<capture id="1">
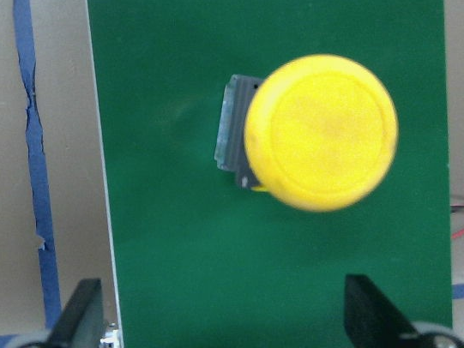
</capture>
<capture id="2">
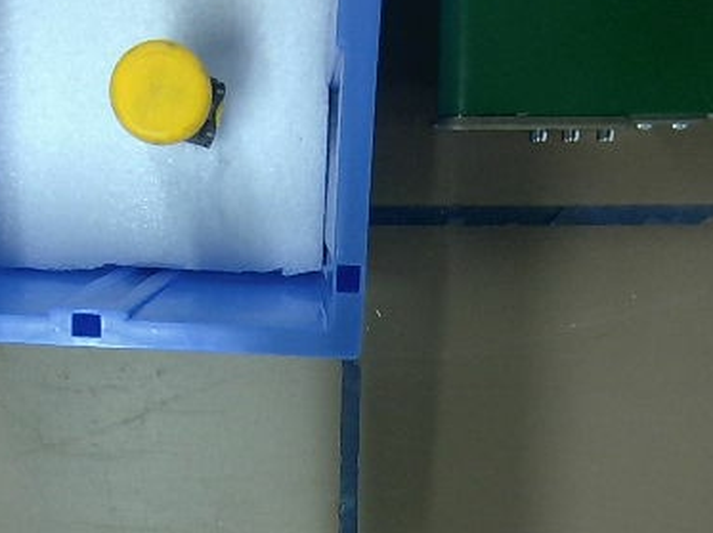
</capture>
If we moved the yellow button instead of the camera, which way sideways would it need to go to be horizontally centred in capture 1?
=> left
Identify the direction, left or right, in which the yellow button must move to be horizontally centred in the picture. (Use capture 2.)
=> right
